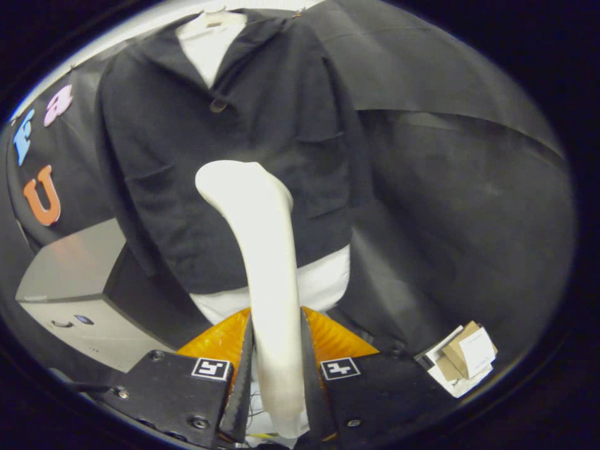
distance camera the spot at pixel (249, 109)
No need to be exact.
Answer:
Somewhere near 21 centimeters.
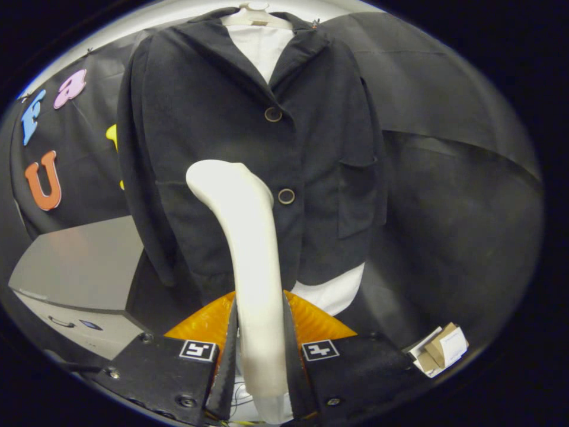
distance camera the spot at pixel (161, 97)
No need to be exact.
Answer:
Somewhere near 14 centimeters.
